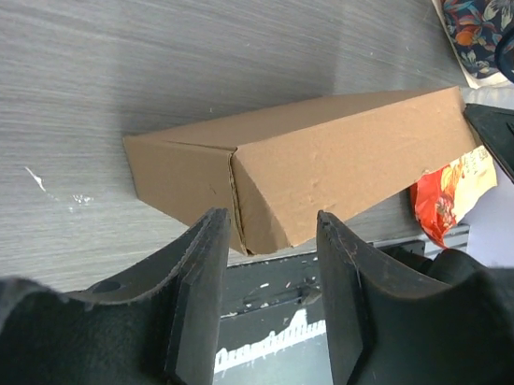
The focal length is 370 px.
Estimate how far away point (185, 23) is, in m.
0.353
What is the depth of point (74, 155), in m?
0.307
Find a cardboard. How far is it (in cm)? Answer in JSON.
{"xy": [336, 153], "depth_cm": 22.0}
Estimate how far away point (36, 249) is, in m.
0.298
